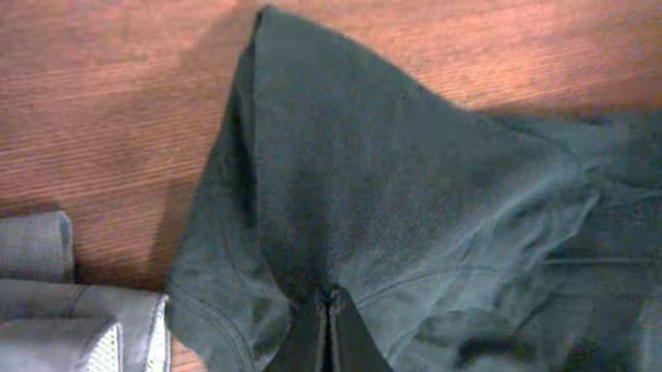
<question>Depth reading at the spot at pixel (x=388, y=149)?</question>
<answer>19.1 cm</answer>
<question>Is the spot at pixel (x=522, y=41) more distant from the camera than 30 cm?</question>
<answer>no</answer>
<question>Which object, the spot at pixel (x=113, y=61) or the spot at pixel (x=510, y=133), has more distance to the camera?</question>
<answer>the spot at pixel (x=510, y=133)</answer>
<question>What's the z-distance of the spot at pixel (x=81, y=64) from the camera?</question>
<answer>17.6 cm</answer>
<question>Say how far the spot at pixel (x=230, y=334) is from the spot at pixel (x=69, y=140).</question>
<answer>13.3 cm</answer>
<question>How far is the spot at pixel (x=69, y=140) from where the picture was taken?</question>
<answer>17.5 cm</answer>
